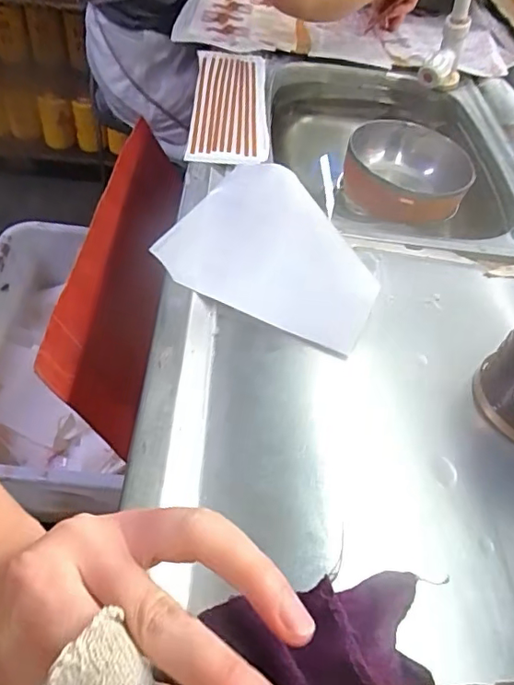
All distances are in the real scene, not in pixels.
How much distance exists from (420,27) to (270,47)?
1.231 ft

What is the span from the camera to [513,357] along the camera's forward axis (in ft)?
1.268

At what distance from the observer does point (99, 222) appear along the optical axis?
2.375 ft

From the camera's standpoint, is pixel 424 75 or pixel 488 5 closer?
pixel 424 75

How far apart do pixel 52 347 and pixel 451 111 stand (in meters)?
0.686

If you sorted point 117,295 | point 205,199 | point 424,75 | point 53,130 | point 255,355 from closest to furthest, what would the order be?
point 255,355, point 205,199, point 117,295, point 424,75, point 53,130

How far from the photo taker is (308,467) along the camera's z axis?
0.350 m

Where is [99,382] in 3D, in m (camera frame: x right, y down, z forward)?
(-0.174, 0.044, 0.592)

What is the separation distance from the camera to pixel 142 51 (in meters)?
0.948

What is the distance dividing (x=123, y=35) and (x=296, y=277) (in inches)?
28.70

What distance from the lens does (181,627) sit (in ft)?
0.553

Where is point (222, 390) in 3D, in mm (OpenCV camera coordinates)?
(-25, 35, 386)

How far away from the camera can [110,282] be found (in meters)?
0.684

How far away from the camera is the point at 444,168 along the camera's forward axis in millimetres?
647

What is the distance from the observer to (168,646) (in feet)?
0.542

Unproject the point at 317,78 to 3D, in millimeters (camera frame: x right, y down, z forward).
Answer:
(95, -414, 838)

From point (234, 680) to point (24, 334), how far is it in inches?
40.55

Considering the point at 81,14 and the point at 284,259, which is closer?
the point at 284,259

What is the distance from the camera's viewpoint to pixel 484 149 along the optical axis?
2.764 feet

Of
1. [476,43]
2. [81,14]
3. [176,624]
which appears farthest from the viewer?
[81,14]

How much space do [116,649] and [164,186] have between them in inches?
29.42

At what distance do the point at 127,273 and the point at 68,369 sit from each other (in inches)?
6.62

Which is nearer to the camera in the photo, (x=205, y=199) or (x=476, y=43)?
(x=205, y=199)
